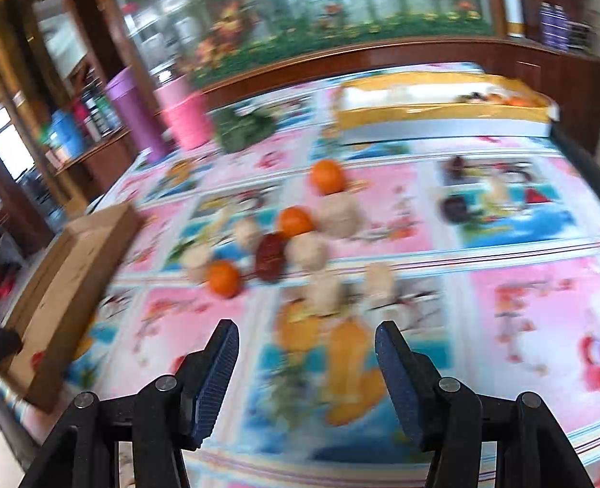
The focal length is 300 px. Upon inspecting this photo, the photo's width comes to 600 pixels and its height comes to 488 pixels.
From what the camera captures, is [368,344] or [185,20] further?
[185,20]

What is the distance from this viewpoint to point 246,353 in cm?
19.5

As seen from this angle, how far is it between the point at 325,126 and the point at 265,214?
20.5cm

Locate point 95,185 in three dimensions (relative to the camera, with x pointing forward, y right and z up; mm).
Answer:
(1890, -1610, 463)

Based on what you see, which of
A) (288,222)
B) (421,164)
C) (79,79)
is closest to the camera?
(288,222)

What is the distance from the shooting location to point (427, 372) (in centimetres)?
7.8

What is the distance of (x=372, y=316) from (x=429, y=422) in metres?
0.13

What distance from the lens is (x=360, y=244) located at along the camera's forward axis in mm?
237

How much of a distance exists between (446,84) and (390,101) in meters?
0.11

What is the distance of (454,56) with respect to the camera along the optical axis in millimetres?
969

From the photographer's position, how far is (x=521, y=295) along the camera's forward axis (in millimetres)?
157

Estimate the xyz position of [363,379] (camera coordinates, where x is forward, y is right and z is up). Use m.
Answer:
(0.159, 0.038, -0.080)

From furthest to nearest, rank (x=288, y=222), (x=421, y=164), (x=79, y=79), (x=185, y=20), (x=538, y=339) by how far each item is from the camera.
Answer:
(x=79, y=79)
(x=185, y=20)
(x=421, y=164)
(x=288, y=222)
(x=538, y=339)

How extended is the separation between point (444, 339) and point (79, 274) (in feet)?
1.49

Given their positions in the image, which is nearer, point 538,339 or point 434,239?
point 538,339

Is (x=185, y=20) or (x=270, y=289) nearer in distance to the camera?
(x=270, y=289)

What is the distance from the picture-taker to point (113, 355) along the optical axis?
0.738 ft

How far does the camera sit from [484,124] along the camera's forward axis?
0.937ft

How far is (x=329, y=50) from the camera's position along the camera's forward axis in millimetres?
1092

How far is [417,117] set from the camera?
0.994 ft

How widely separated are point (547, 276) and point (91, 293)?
1.450ft

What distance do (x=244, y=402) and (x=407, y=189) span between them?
0.23 m

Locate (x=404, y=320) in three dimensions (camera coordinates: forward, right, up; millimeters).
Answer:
(178, 68, -50)
